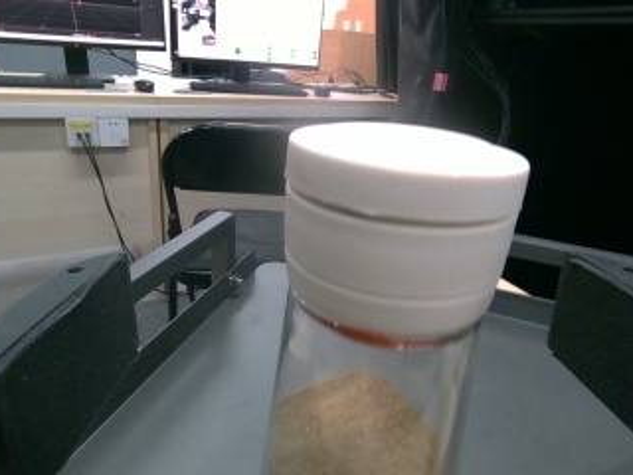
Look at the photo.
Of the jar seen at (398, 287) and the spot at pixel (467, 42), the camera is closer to the jar seen at (398, 287).
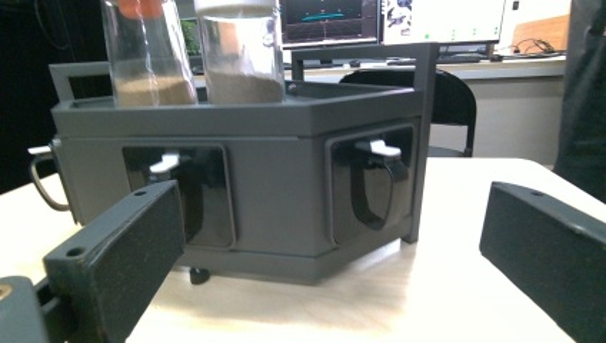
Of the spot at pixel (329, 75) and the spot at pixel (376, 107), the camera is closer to the spot at pixel (376, 107).
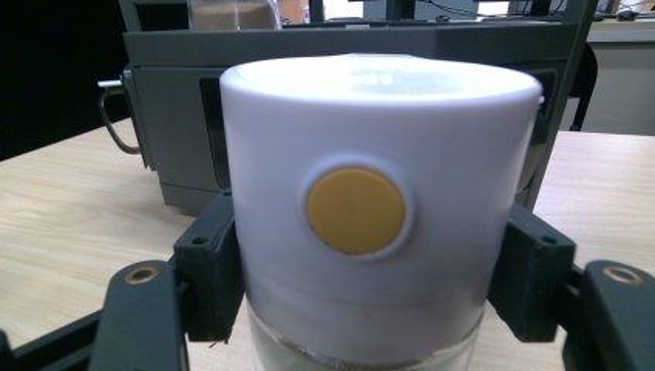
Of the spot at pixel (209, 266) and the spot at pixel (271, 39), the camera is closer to the spot at pixel (209, 266).
